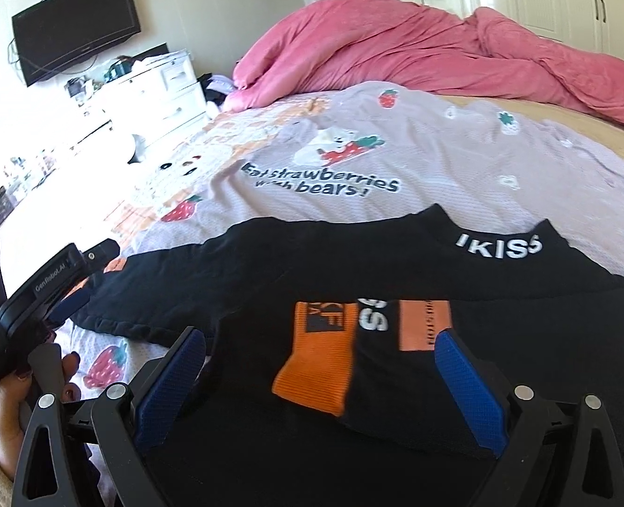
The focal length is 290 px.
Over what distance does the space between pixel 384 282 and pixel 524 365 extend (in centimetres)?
13.8

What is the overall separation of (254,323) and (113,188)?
4.434ft

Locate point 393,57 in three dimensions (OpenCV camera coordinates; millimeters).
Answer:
(250, -614, 721)

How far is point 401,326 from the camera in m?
0.209

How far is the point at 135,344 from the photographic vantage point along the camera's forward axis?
240 mm

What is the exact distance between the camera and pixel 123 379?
0.693ft

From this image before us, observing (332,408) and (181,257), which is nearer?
(332,408)

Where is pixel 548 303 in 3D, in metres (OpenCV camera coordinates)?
(0.201, 0.043, 0.181)

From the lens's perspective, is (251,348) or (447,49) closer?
(251,348)

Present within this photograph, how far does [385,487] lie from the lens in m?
0.126

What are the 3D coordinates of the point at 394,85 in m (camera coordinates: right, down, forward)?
(0.200, -0.413, 0.600)

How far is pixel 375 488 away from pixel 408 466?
0.025 metres

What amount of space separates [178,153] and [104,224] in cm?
28.1

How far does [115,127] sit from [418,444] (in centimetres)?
160.1

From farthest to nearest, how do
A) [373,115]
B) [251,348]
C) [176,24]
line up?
[176,24] → [373,115] → [251,348]

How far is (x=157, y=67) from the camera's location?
1.131 m

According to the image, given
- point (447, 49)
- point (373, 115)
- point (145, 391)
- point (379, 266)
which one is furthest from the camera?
point (447, 49)

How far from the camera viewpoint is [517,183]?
0.309 meters

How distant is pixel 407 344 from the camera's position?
0.198m

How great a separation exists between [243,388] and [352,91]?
70.1cm

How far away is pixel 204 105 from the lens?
57.84 inches

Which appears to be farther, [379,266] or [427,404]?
[379,266]

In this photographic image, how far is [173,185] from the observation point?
1.720ft
